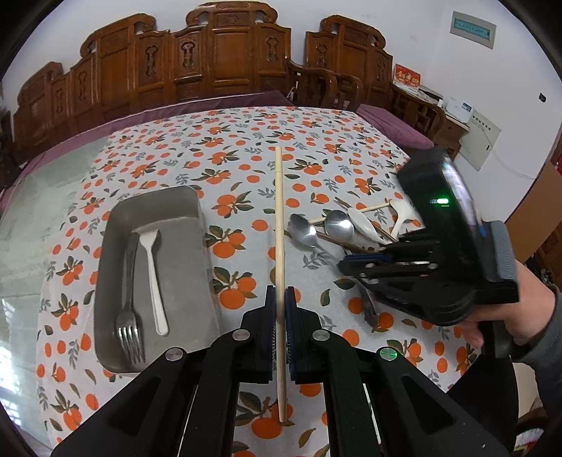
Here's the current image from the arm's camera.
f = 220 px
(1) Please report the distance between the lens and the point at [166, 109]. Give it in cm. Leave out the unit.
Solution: 86.0
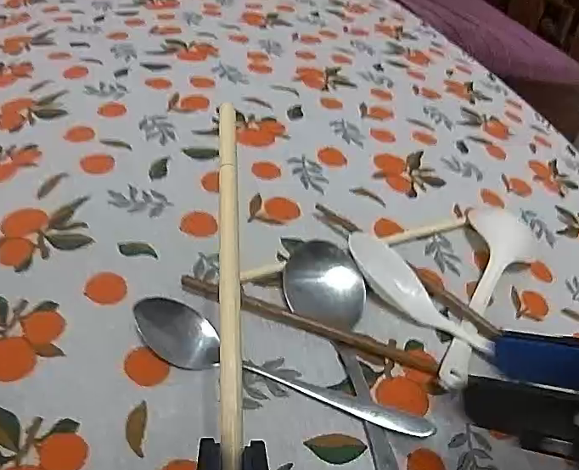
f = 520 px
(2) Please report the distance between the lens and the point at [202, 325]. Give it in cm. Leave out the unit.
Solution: 23.7
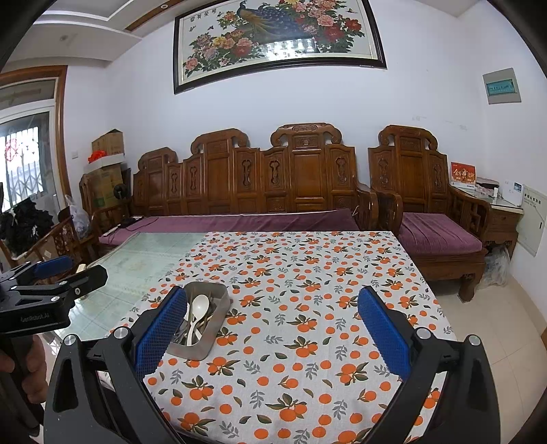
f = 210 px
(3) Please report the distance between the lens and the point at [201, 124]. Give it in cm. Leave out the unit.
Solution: 157.0
